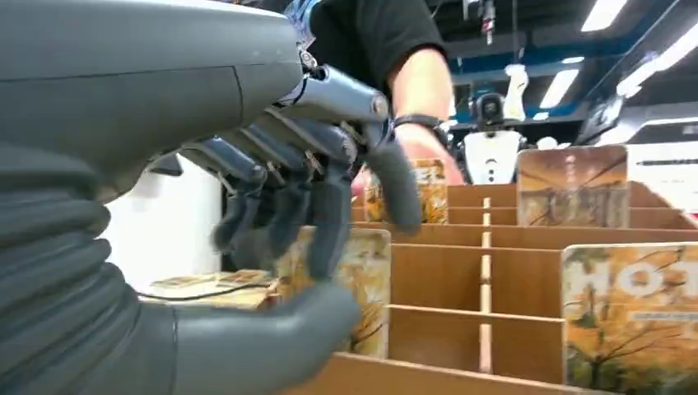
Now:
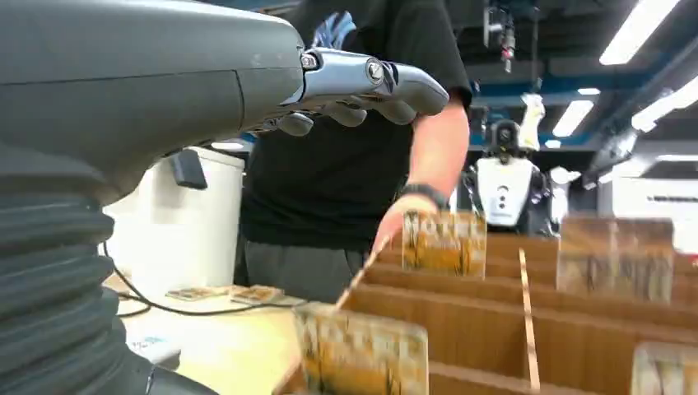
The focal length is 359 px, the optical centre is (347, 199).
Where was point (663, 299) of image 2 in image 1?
[621, 226]
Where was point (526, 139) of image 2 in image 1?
[511, 110]
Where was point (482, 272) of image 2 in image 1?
[445, 219]
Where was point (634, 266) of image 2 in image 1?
[592, 196]
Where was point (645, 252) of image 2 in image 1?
[602, 180]
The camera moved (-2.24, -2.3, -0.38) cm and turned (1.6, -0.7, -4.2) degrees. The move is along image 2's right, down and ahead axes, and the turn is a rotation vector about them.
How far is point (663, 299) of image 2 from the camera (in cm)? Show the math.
In image 1: (621, 226)
Lens distortion: small
Corrected for the turn = (621, 226) rotated by (-1.6, 0.7, 4.2) degrees = (626, 257)
Parallax in y = 257 - 299 = -42 px
Pixels from centre = 257 - 199 = 58 px
Depth = (focal length · move down - pixels from centre · move ahead) / parallax = (359 · (-2.3) - 58 · (-0.38)) / (-42) = (-825.7 - (-22.04)) / (-42) = -803.66 / (-42) = 19.1 cm
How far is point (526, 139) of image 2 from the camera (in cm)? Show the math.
In image 1: (511, 110)
Lens distortion: small
Corrected for the turn = (511, 110) rotated by (-1.6, 0.7, 4.2) degrees = (521, 132)
Parallax in y = 132 - 139 = -7 px, too small to triangulate
Estimated depth ≈ 137.7 cm
